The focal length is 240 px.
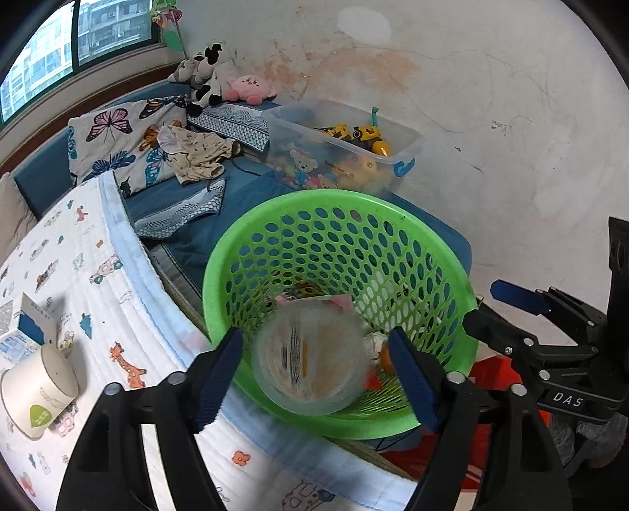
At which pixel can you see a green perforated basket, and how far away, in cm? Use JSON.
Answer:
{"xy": [298, 196], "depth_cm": 27.6}

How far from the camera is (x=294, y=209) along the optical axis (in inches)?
11.05

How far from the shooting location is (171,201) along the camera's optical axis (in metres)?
0.701

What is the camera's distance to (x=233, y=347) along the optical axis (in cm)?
10.0

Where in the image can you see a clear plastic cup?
(310, 358)

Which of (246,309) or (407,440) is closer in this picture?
(246,309)

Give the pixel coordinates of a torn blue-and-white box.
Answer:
(23, 334)

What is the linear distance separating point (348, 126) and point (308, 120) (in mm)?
202

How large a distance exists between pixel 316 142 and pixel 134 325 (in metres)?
0.589

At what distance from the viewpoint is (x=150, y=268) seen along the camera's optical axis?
203 millimetres

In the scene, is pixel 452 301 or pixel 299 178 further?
pixel 299 178

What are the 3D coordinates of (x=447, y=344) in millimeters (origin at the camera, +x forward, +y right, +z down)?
(216, 140, 81)

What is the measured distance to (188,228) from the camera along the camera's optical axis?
62.7cm

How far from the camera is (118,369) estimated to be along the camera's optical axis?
14.1 centimetres

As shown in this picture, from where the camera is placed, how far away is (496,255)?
2.315 ft

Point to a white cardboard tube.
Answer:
(39, 388)

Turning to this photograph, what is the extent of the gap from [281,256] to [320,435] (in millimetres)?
228

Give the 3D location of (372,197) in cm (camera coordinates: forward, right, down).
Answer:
(29.7, 7.6, -9.0)

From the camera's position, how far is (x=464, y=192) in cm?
66.8

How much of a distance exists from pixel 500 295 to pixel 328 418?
17.3 centimetres

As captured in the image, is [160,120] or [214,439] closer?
[214,439]
